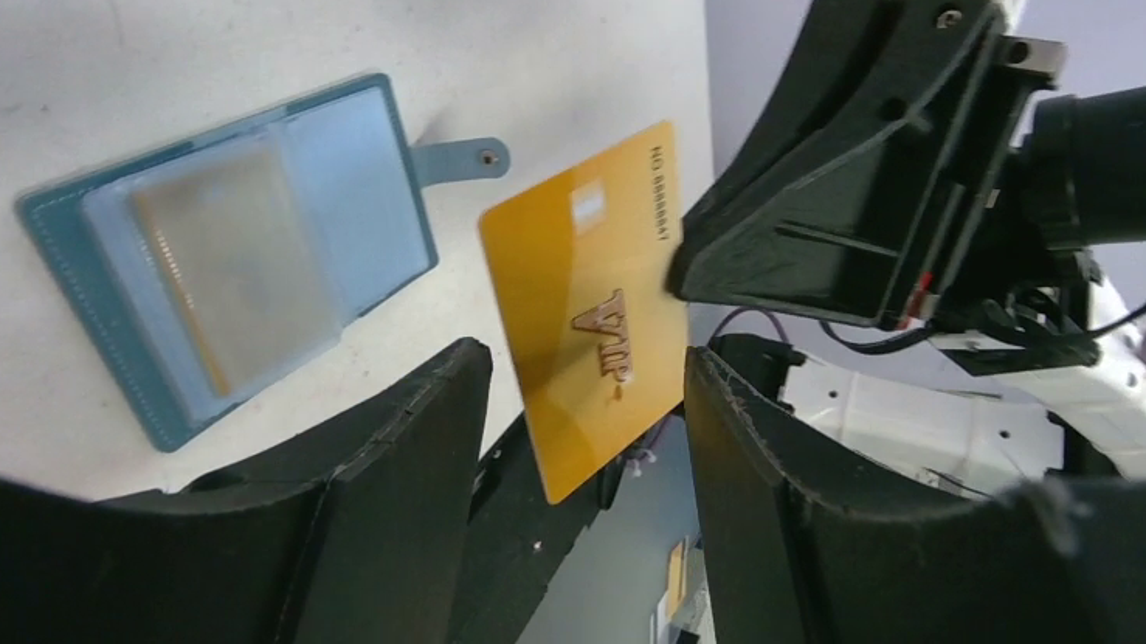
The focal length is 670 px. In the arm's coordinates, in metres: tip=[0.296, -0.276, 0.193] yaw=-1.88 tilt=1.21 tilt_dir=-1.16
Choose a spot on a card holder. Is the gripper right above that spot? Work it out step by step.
Card holder: pixel (228, 244)
Spot straight below the gripper: (562, 352)
Error right in the image ≈ 0.035 m (as if seen from straight overhead; perspective puts the point's pixel left of the landing spot)
Error up in the image ≈ 0.005 m
Image right, in the arm's axes = (cos(yaw), sin(yaw)) = (cos(-1.88), sin(-1.88)) = (-0.304, -0.953)
Image up, in the arm's axes = (-sin(yaw), cos(yaw)) = (0.953, -0.304)
Move = error right × image right + error up × image up = 0.035 × (-0.304, -0.953) + 0.005 × (0.953, -0.304) = (-0.006, -0.035) m
Goal = tip + move = (0.296, -0.276) + (-0.006, -0.035) = (0.290, -0.311) m
Distance to move = √((-0.006)² + (-0.035)²) = 0.036 m
Lined up (within 0.02 m)? 0.036 ≥ 0.02, so no
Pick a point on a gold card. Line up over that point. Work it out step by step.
Gold card: pixel (579, 239)
Spot straight below the gripper: (562, 352)
Error right in the image ≈ 0.001 m
Error up in the image ≈ 0.026 m
Image right, in the arm's axes = (cos(yaw), sin(yaw)) = (cos(-1.88), sin(-1.88)) = (-0.304, -0.953)
Image up, in the arm's axes = (-sin(yaw), cos(yaw)) = (0.953, -0.304)
Move = error right × image right + error up × image up = 0.001 × (-0.304, -0.953) + 0.026 × (0.953, -0.304) = (0.024, -0.009) m
Goal = tip + move = (0.296, -0.276) + (0.024, -0.009) = (0.320, -0.285) m
Distance to move = √(0.024² + (-0.009)²) = 0.026 m
Lined up before moving (within 0.02 m)? 0.026 ≥ 0.02, so no
